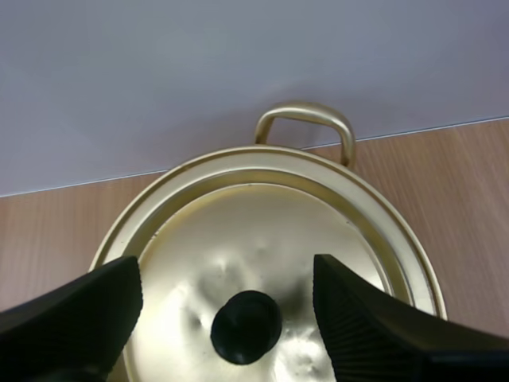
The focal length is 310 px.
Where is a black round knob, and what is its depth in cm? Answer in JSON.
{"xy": [246, 325], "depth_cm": 12.1}
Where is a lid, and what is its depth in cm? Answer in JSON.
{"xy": [237, 220], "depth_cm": 16.1}
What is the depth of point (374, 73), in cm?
15.6
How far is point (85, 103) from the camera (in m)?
0.152
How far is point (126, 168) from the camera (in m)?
0.240
